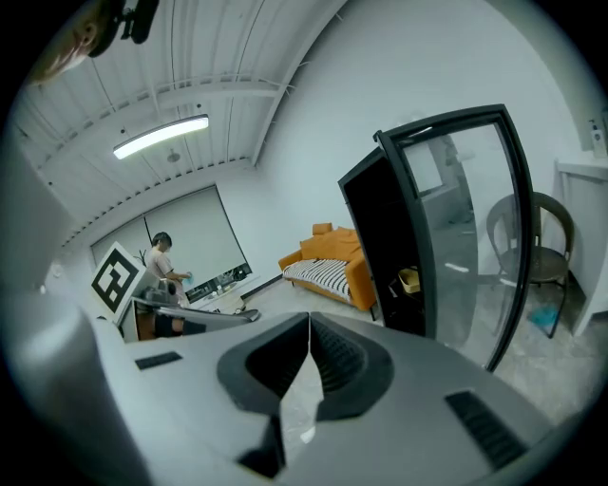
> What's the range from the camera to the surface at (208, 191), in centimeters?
About 264.0cm.
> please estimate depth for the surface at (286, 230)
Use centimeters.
About 300.7cm.
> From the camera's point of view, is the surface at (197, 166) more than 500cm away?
No.
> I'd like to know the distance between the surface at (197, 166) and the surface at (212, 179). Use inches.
About 16.6in.
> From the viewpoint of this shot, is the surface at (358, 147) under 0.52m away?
No.
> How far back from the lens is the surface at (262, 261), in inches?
About 116.5in.
